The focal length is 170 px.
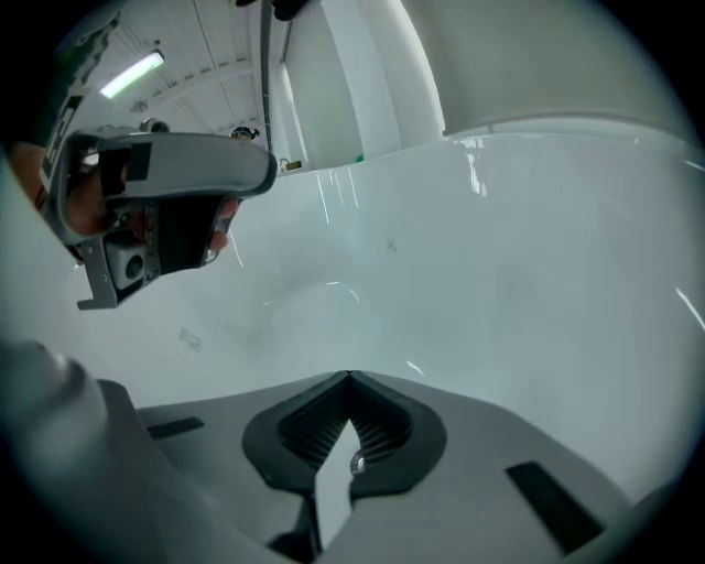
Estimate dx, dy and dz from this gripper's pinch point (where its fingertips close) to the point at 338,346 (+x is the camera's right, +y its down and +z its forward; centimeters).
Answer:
(-3.2, 12.3, 36.3)

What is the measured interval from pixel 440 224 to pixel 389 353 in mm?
336

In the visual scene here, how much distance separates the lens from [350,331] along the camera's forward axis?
502mm

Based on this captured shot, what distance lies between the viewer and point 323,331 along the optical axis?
0.518m

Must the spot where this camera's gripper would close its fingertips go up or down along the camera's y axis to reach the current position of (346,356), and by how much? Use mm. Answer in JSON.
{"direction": "down", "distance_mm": 141}

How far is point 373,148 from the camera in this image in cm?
42.2

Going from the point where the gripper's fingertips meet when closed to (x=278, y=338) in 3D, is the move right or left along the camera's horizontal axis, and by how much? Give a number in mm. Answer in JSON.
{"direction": "left", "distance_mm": 238}

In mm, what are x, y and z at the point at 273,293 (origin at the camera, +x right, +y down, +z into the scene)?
(-323, 31, 652)

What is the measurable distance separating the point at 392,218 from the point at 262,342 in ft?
1.774

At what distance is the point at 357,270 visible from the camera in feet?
1.974

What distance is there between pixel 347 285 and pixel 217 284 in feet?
1.558

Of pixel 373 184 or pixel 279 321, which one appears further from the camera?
pixel 279 321

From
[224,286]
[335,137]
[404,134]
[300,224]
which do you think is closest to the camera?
[404,134]

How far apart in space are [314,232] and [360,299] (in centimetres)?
33.8

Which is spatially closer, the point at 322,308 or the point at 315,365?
the point at 315,365

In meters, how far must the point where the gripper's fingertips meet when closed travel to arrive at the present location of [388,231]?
0.358

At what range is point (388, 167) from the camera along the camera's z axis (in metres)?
0.314

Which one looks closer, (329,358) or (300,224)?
(329,358)

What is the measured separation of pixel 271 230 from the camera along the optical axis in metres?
0.654

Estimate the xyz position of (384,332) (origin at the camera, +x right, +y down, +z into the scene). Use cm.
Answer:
(9.4, 13.1, 46.3)

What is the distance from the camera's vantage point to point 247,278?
1.935 ft

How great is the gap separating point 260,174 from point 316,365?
460mm

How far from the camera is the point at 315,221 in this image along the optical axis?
0.655 meters

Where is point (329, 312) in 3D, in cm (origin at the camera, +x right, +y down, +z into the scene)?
(-7.7, 9.1, 57.3)

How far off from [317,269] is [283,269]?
148mm

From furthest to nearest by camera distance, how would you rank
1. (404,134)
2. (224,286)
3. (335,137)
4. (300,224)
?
1. (335,137)
2. (300,224)
3. (224,286)
4. (404,134)

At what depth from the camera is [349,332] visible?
49.9cm
